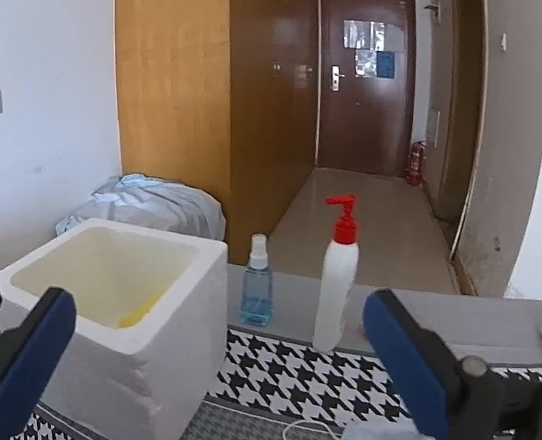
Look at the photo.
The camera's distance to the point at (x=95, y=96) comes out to 1.4m.
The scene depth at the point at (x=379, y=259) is 2.2m.
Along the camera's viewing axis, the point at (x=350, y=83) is 3.5m out.
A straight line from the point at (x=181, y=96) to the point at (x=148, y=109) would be 0.2m long.
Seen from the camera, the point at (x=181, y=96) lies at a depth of 1.4m.
